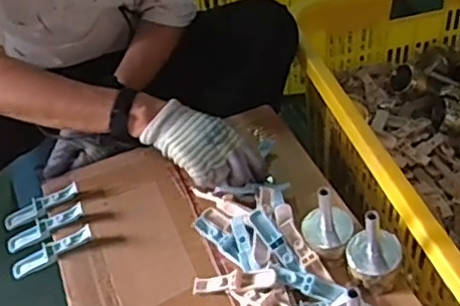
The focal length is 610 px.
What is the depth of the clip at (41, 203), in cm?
75.6
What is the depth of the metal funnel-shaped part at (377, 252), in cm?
65.2
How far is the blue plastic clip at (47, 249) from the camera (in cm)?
70.5
